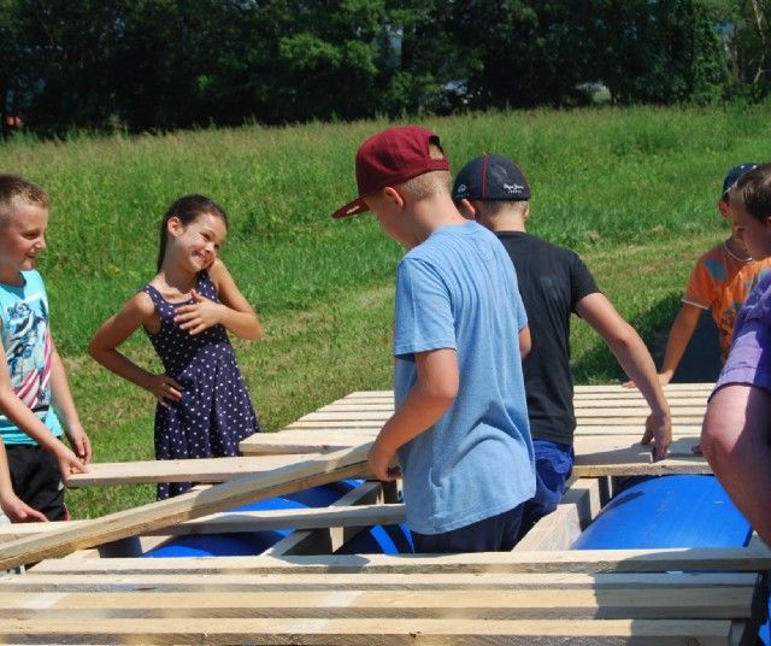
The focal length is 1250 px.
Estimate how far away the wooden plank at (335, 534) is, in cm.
373.8
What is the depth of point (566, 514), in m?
3.69
